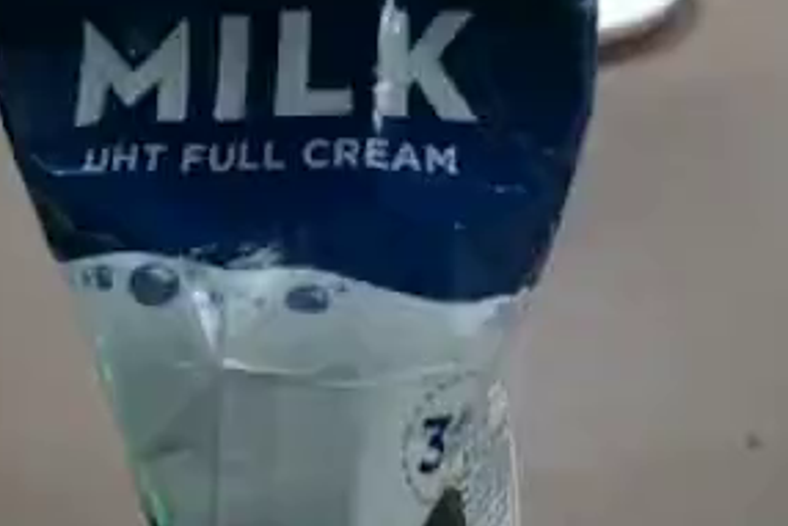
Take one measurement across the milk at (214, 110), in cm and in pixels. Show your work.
Real size: about 5.6 cm
Edge pixels: (8, 136), (595, 63)
Apparent size = sqrt((595 - 8)^2 + (136 - 63)^2) = 592 px
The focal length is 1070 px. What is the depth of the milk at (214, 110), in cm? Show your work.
Depth = focal length * real size / apparent size = 1070 * 5.6 / 592 = 10.1 cm
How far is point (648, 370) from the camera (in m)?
0.362
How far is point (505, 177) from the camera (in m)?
0.101
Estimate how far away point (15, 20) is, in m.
0.099
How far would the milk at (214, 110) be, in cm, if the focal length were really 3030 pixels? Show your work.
Depth = focal length * real size / apparent size = 3030 * 5.6 / 592 = 28.7 cm
